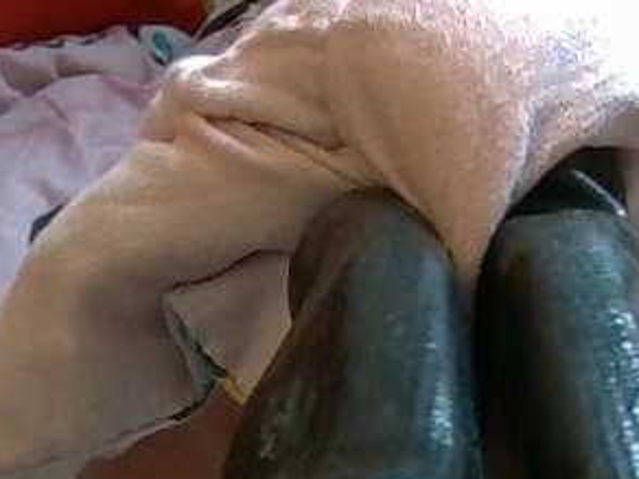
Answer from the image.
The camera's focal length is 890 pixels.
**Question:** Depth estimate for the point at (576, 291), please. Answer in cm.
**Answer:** about 6.6cm

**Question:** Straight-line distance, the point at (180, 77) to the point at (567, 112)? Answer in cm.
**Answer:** about 4.8cm

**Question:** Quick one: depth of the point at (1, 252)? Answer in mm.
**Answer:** about 461mm

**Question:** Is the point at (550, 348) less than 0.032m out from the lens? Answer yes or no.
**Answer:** no

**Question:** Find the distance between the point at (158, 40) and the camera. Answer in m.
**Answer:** about 0.723m

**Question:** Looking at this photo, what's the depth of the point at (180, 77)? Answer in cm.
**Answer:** about 10.7cm

